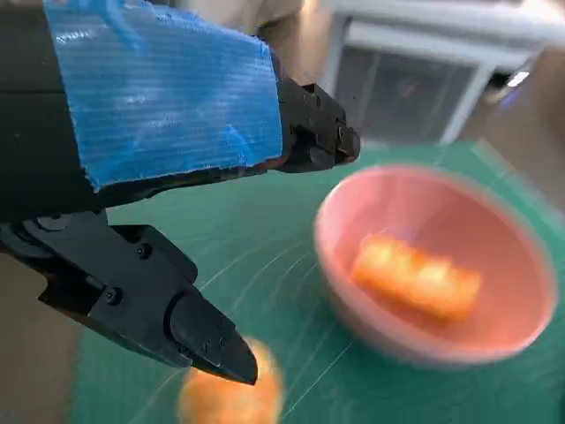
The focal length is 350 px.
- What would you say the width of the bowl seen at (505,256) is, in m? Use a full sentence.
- Measured across, the bowl seen at (505,256) comes to 0.189 m.
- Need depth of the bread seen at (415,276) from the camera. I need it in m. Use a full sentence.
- Relative to the camera, the bread seen at (415,276) sits at a depth of 0.292 m.
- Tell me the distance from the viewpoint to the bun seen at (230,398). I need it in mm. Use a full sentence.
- The z-distance from the camera to the bun seen at (230,398) is 237 mm.
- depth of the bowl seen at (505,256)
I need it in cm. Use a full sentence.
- Relative to the camera, the bowl seen at (505,256) sits at a depth of 32.1 cm.
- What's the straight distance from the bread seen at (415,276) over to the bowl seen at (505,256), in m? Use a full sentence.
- The bread seen at (415,276) and the bowl seen at (505,256) sit about 0.101 m from each other.
